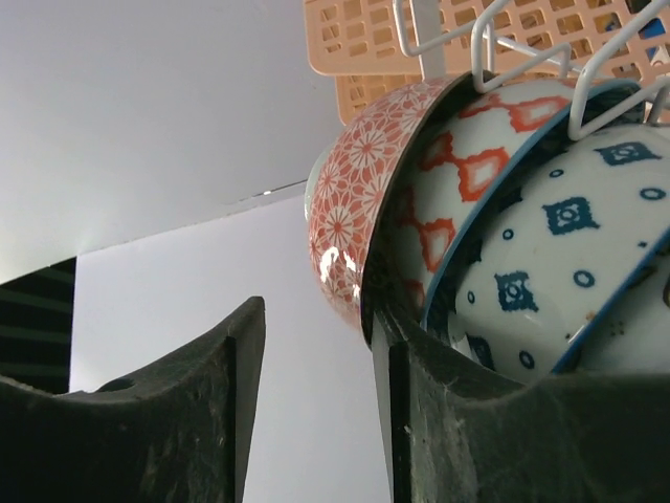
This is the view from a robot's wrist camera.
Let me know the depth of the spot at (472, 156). Around 4.7in.
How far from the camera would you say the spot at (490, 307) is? Around 4.4in.
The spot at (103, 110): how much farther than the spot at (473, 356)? Around 13.5in.
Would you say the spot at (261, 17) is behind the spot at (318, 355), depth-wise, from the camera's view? No.
